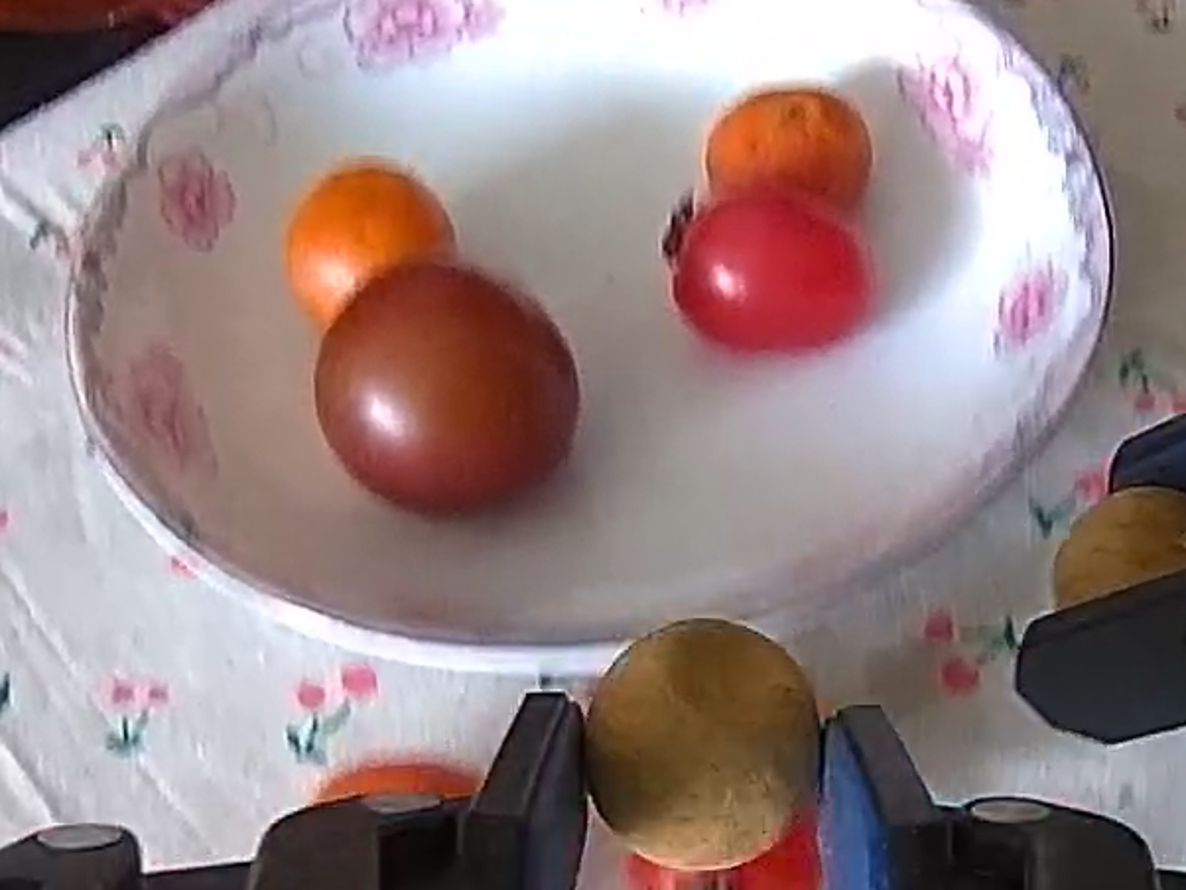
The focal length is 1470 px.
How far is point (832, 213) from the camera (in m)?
0.254
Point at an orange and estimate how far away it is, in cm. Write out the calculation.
Position in the image: (357, 223)
Edge pixels: (285, 276), (426, 189)
Apparent size = sqrt((426 - 285)^2 + (276 - 189)^2) = 166 px
Actual size: about 2.9 cm
Distance from the camera = focal length * actual size / apparent size = 1470 * 2.9 / 166 = 25.7 cm
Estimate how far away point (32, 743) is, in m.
0.220
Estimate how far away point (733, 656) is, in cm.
15.4
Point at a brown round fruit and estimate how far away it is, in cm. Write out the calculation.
Position in the image: (446, 373)
Edge pixels: (327, 333), (567, 452)
Apparent size = sqrt((567 - 327)^2 + (452 - 333)^2) = 268 px
Actual size: about 4.2 cm
Distance from the camera = focal length * actual size / apparent size = 1470 * 4.2 / 268 = 23.0 cm
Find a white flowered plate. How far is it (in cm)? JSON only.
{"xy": [544, 71], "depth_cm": 31.1}
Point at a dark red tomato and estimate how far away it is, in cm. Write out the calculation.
Position in the image: (763, 276)
Edge pixels: (674, 270), (873, 270)
Apparent size = 873 - 674 = 199 px
Actual size: about 3.4 cm
Distance from the camera = focal length * actual size / apparent size = 1470 * 3.4 / 199 = 25.1 cm
